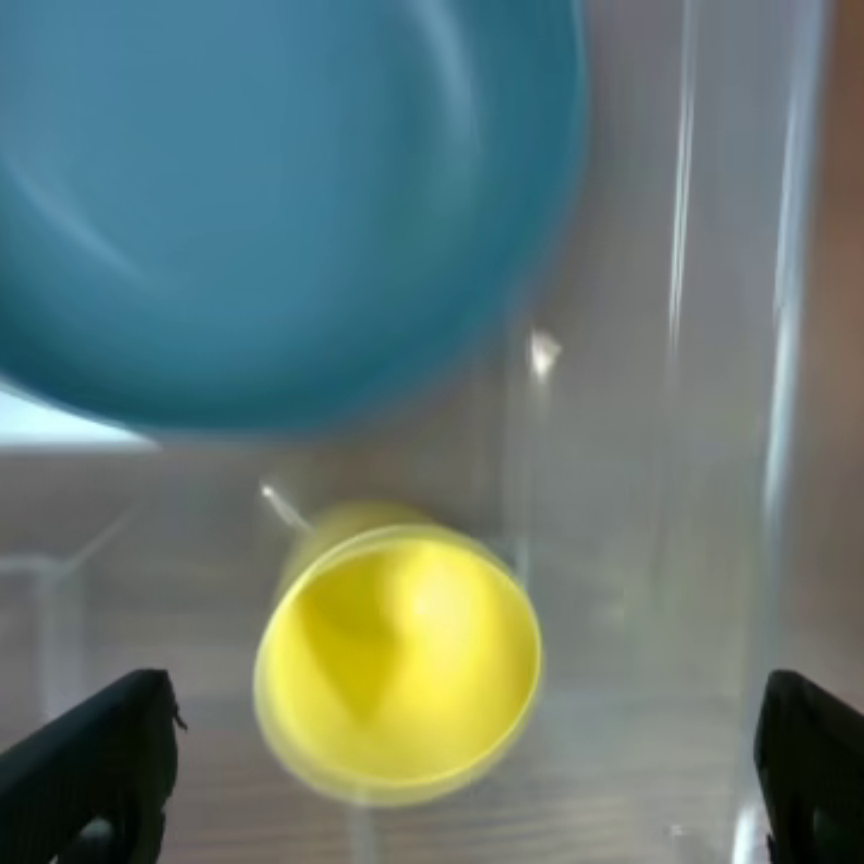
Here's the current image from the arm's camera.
- finger alignment to the light blue bowl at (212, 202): 7.6 cm left and 3.3 cm up.
- lens-to-light blue bowl distance: 22.8 cm.
